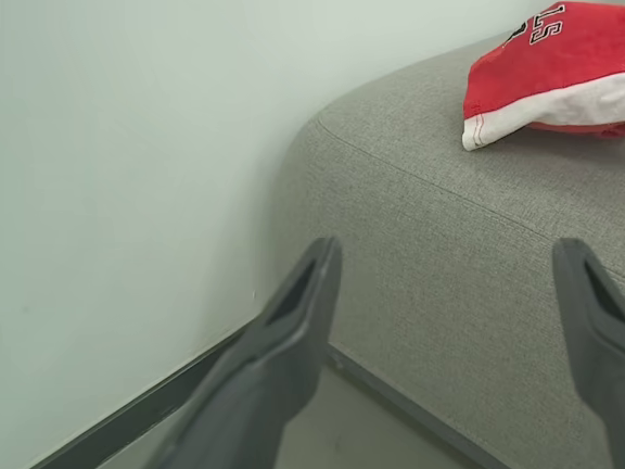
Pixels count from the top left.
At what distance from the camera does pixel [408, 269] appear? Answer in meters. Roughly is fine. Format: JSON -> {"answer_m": 0.42}
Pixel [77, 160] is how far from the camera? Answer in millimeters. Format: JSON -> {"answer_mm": 439}
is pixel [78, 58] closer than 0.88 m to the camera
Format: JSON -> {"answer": true}
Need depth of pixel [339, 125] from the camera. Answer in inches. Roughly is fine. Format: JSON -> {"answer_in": 19}
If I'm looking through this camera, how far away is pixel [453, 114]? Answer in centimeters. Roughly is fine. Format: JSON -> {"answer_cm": 45}
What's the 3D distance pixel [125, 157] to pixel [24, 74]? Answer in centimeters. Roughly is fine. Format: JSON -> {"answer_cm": 10}
